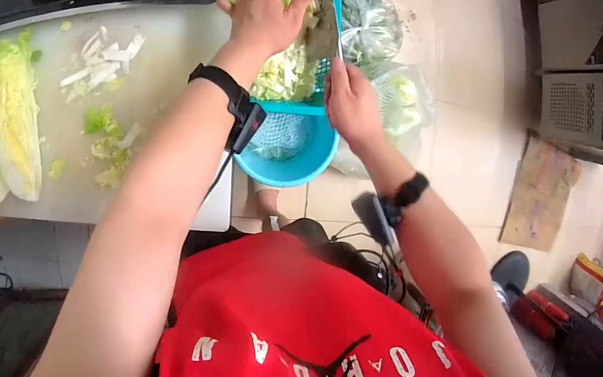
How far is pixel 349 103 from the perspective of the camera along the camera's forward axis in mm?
416

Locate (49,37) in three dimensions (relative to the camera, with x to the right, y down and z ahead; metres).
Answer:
(-0.453, -0.298, 0.434)

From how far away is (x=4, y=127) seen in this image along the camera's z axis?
384 millimetres

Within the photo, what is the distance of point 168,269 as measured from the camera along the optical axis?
25.9cm

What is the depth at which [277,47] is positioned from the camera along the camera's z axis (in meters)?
0.39

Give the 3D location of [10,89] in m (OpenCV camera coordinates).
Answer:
(-0.483, -0.183, 0.380)

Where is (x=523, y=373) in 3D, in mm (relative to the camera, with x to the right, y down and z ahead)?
(240, 179, 241)

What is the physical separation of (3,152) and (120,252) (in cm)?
42.4

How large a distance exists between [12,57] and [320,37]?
533 millimetres

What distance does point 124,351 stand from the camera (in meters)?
0.18

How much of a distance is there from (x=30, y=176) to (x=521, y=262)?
235.8cm

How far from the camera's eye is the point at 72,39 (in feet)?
1.47

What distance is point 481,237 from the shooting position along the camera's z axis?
1727 millimetres

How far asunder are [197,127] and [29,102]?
1.342 ft

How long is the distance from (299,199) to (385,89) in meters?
0.61

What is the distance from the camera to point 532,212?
163.5cm

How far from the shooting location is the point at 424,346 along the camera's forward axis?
0.794ft
